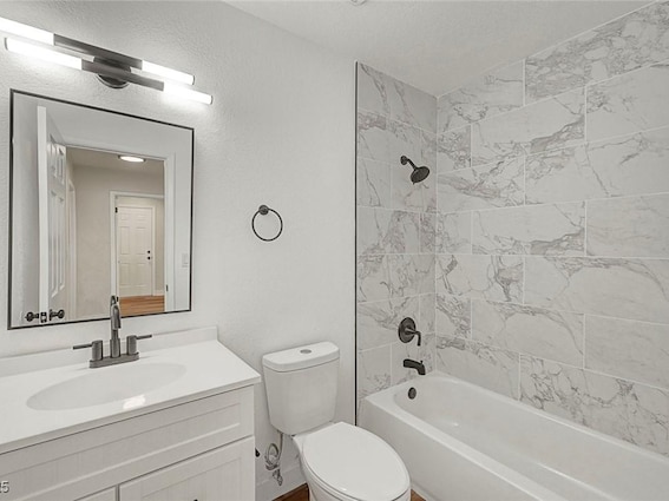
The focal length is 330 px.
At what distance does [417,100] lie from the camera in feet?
7.90

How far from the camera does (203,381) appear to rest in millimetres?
1091

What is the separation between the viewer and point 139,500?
939 millimetres

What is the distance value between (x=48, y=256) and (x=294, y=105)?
4.36 feet

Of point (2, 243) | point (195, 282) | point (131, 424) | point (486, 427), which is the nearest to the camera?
point (131, 424)

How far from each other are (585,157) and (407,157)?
99 centimetres

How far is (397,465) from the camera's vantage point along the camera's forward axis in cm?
134

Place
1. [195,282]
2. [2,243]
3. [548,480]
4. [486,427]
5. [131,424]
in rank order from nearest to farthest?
[131,424], [2,243], [195,282], [548,480], [486,427]

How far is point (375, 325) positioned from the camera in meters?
2.17

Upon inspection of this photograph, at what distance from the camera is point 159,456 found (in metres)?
0.97

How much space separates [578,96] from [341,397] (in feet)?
7.10

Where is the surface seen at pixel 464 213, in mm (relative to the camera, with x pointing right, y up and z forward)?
(913, 258, 2371)

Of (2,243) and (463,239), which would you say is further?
(463,239)

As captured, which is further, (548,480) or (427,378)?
(427,378)

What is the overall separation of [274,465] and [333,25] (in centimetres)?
232

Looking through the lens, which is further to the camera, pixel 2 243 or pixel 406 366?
pixel 406 366

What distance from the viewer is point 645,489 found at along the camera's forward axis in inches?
62.0

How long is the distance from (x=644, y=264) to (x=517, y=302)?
63 cm

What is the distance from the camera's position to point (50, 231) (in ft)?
3.82

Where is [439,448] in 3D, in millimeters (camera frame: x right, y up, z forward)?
(515, -979, 1650)

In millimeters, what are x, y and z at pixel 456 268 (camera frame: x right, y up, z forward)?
(876, -129, 2430)

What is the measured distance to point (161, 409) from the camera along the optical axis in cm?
96

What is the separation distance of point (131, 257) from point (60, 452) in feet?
2.42
